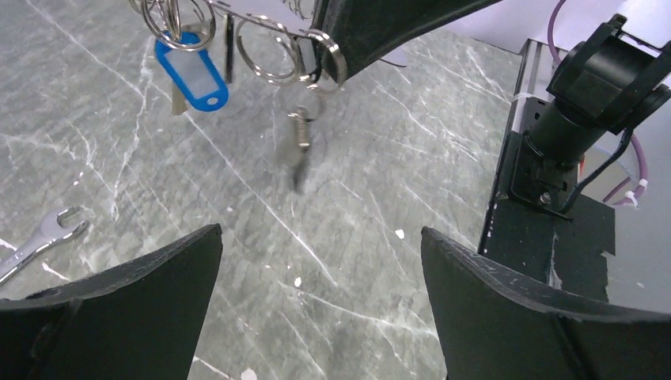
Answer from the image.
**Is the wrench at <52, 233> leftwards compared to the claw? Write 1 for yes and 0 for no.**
1

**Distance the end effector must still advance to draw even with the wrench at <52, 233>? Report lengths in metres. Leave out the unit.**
0.07

